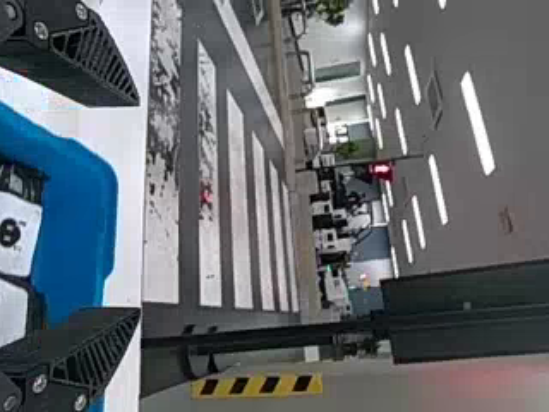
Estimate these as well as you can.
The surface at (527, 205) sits three hundred forty-nine centimetres from the camera.
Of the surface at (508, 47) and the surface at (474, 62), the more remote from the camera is the surface at (474, 62).
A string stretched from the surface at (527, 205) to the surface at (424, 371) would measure two hundred thirty-two centimetres.
